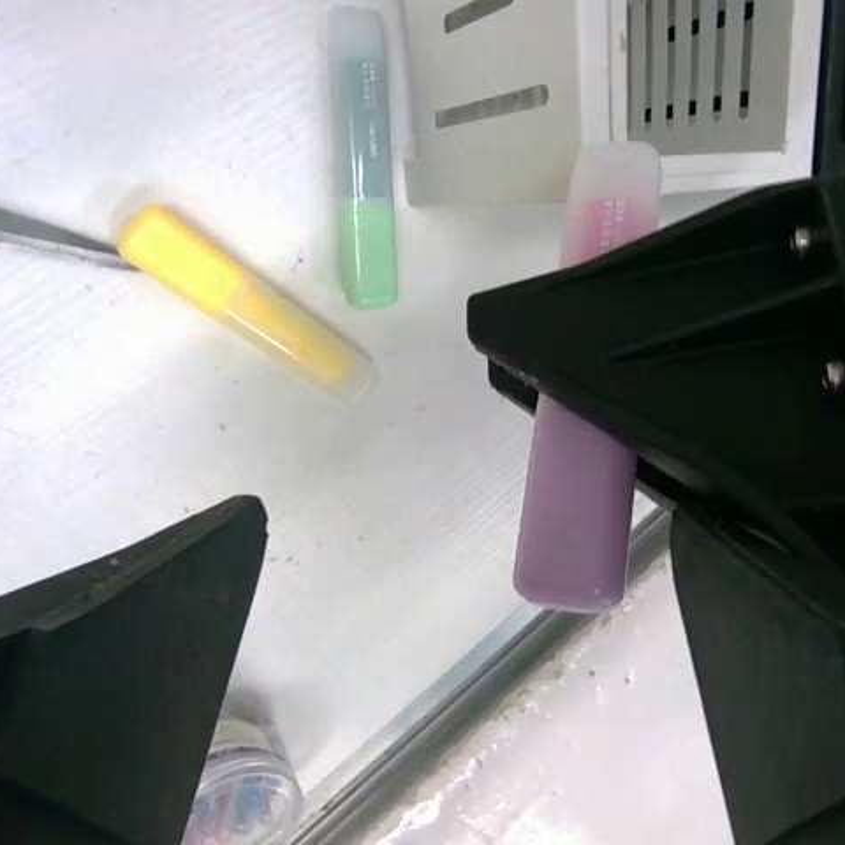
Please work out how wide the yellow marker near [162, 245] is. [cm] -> It's about 2.0 centimeters across.
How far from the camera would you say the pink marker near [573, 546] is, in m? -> About 0.137 meters.
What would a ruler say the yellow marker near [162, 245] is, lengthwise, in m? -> around 0.116 meters
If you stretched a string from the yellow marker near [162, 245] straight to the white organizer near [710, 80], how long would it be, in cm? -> Just about 21.5 centimeters.
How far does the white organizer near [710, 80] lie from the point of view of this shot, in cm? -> 26.0 centimeters, roughly.
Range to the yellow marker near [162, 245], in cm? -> I'd say 25.1 centimeters.
